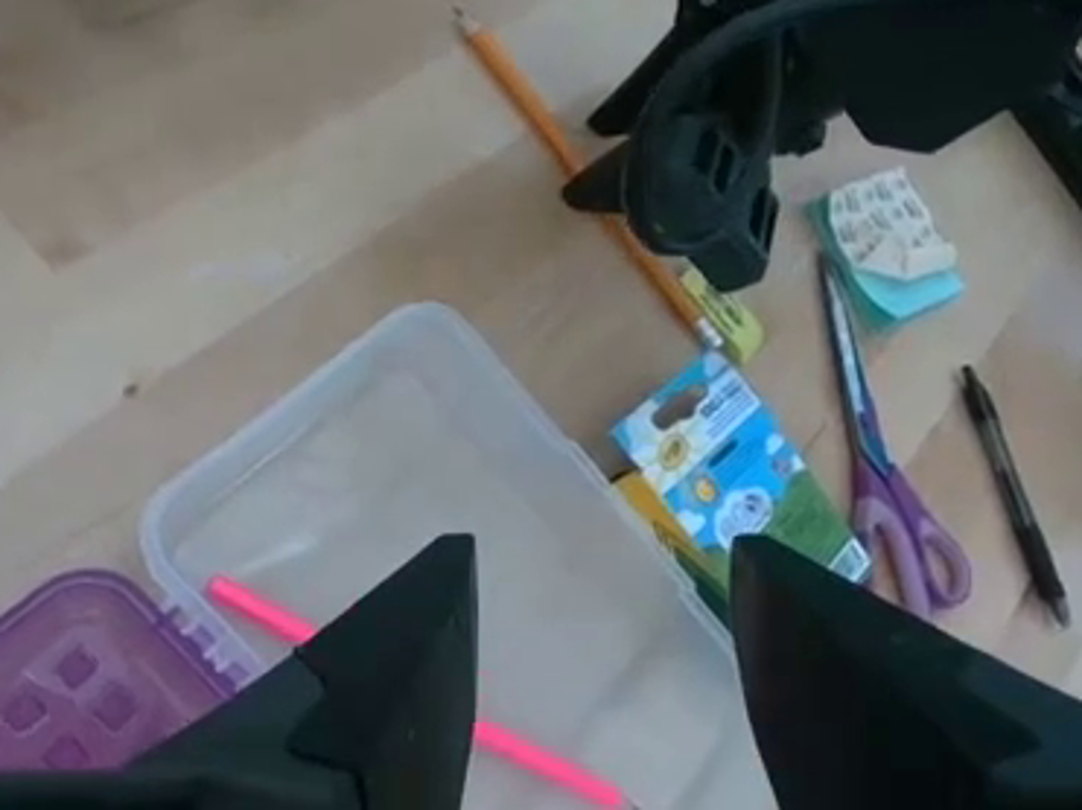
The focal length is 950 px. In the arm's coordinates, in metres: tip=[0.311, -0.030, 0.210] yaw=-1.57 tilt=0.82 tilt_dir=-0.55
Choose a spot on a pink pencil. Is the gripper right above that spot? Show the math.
Pink pencil: at (261, 610)
Going straight down, the gripper lands at: (213, 676)
Gap right in the picture ~ 0.011 m
Gap up in the picture ~ 0.020 m
Picture right, in the arm's axes = (cos(yaw), sin(yaw)) = (cos(-1.57), sin(-1.57)) = (0.001, -1.000)
Picture up, in the arm's axes = (-sin(yaw), cos(yaw)) = (1.000, 0.001)
Move = gap right * picture right + gap up * picture up = 0.011 * (0.001, -1.000) + 0.020 * (1.000, 0.001) = (0.020, -0.011) m
Goal = tip + move = (0.311, -0.030) + (0.020, -0.011) = (0.331, -0.041) m
Length of the move = sqrt(0.020**2 + (-0.011)**2) = 0.023 m
Lined up (within 0.02 m)? 0.023 >= 0.02, so no
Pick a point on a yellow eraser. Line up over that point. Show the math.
Yellow eraser: at (739, 330)
Going straight down, the gripper lands at: (213, 676)
Gap right in the picture ~ 0.213 m
Gap up in the picture ~ 0.157 m
Picture right, in the arm's axes = (cos(yaw), sin(yaw)) = (cos(-1.57), sin(-1.57)) = (0.001, -1.000)
Picture up, in the arm's axes = (-sin(yaw), cos(yaw)) = (1.000, 0.001)
Move = gap right * picture right + gap up * picture up = 0.213 * (0.001, -1.000) + 0.157 * (1.000, 0.001) = (0.157, -0.213) m
Goal = tip + move = (0.311, -0.030) + (0.157, -0.213) = (0.468, -0.243) m
Length of the move = sqrt(0.157**2 + (-0.213)**2) = 0.265 m
Already lined up (within 0.02 m)? 0.265 >= 0.02, so no
